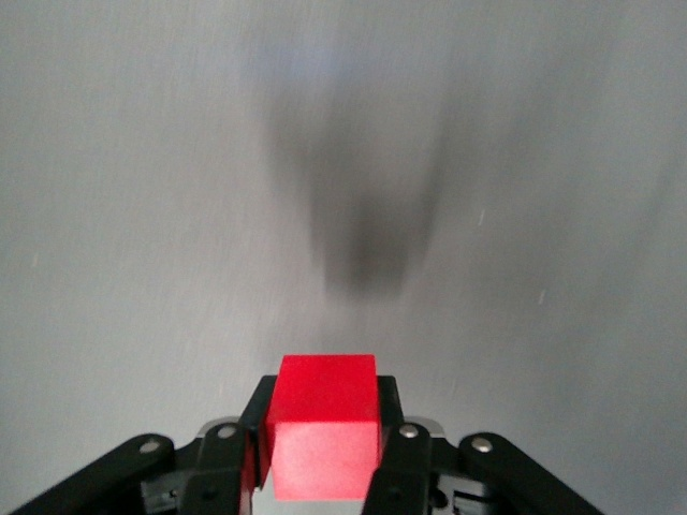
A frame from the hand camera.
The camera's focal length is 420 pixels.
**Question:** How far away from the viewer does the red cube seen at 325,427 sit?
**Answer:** approximately 12.4 cm

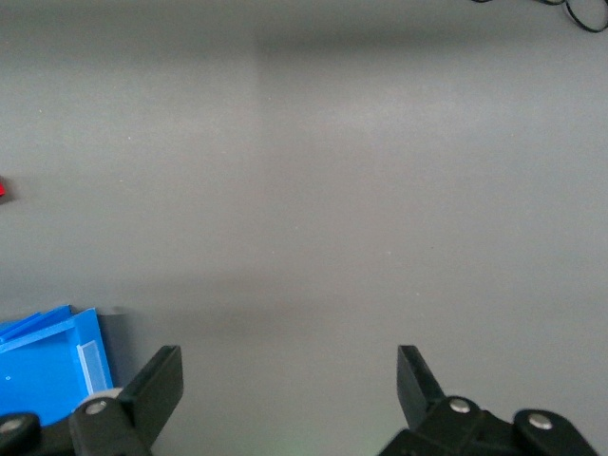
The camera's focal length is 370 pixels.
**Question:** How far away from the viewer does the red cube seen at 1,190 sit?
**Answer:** approximately 59.8 cm

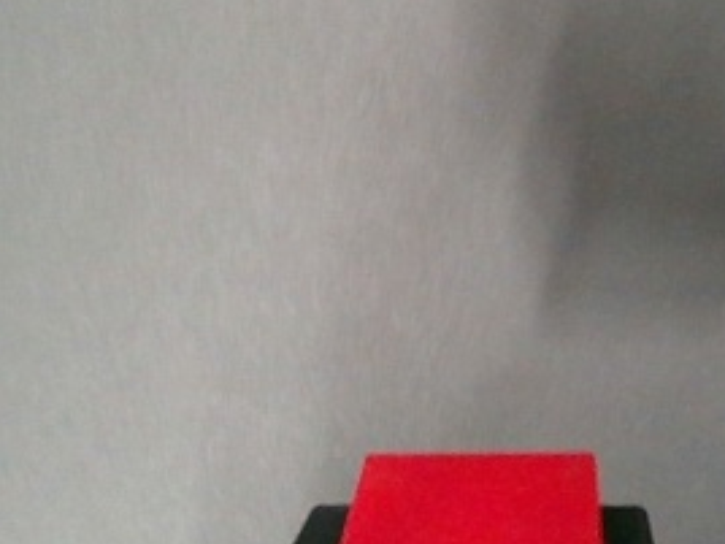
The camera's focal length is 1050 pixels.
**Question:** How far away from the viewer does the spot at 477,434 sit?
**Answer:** approximately 22.6 cm

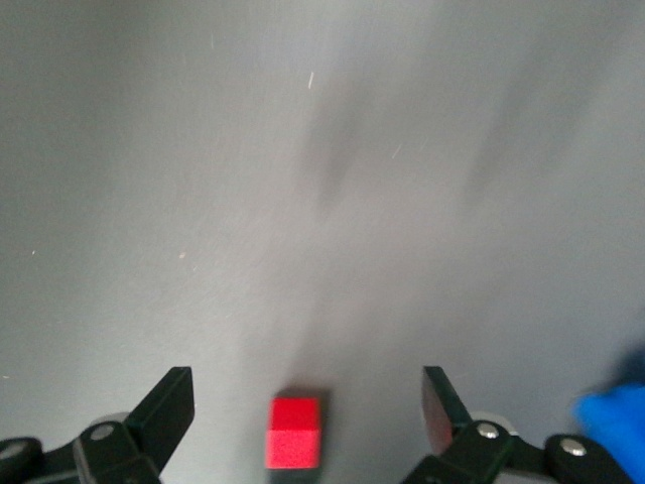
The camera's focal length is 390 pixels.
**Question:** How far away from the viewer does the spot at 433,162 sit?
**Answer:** approximately 25.8 cm

